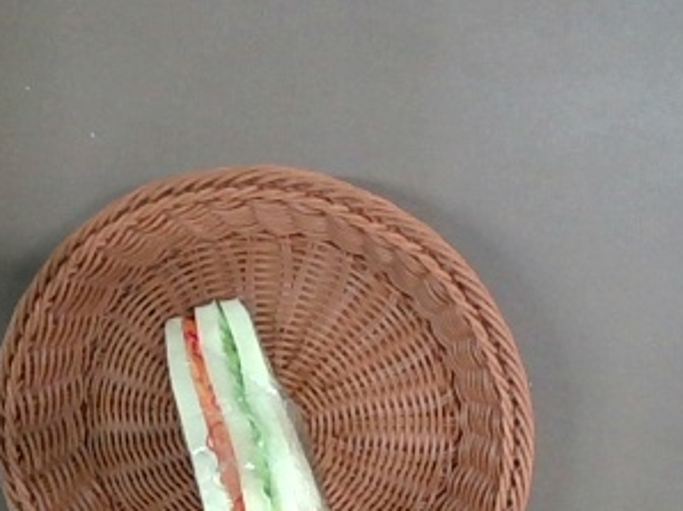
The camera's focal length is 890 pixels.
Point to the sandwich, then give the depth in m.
(246, 445), 0.428 meters
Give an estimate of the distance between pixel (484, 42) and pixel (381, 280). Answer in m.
Approx. 0.139 meters.
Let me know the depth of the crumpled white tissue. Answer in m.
Can't see any crumpled white tissue.
